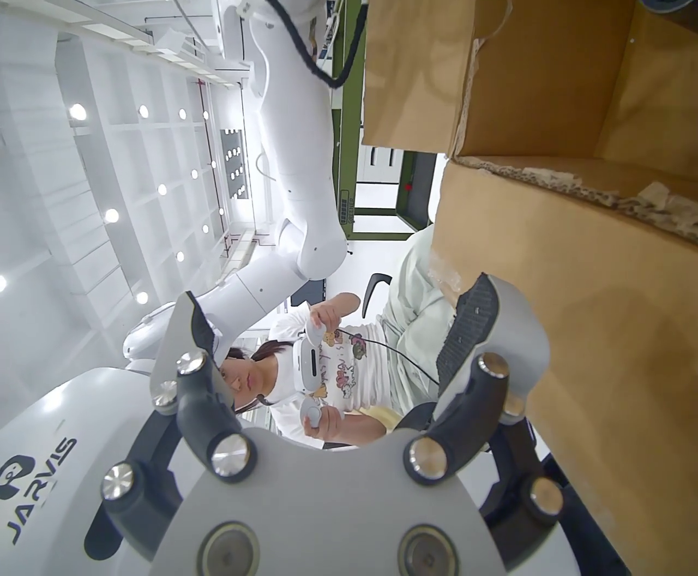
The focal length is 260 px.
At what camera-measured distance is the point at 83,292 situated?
12.805ft

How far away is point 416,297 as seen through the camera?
71.2cm

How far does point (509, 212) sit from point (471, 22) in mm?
153

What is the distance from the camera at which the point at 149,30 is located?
450.3 centimetres

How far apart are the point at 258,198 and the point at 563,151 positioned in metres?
7.187

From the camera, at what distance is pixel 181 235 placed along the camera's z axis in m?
5.938

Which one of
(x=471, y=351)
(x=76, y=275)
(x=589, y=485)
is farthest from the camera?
(x=76, y=275)

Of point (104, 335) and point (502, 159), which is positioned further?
point (104, 335)

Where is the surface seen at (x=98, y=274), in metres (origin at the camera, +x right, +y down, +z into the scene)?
(-4.033, -0.054, 4.206)

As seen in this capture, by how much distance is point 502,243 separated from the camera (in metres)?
0.166

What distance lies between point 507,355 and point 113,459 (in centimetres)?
28.0

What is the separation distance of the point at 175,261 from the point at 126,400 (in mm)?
6564

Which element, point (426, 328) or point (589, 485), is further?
point (426, 328)

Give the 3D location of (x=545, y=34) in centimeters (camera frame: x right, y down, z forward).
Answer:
(16.6, -19.5, 18.3)

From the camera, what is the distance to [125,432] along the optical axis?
208 mm

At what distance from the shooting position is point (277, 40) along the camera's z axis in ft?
0.644

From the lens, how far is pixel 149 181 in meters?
5.060

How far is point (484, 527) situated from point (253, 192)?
736.8 cm

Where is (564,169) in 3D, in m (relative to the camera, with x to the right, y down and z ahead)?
(0.137, -0.065, 0.147)

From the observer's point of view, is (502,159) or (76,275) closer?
(502,159)

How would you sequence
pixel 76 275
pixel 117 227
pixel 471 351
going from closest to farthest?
pixel 471 351
pixel 76 275
pixel 117 227

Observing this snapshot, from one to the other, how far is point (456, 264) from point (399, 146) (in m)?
0.139

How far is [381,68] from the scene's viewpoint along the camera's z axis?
0.816 feet
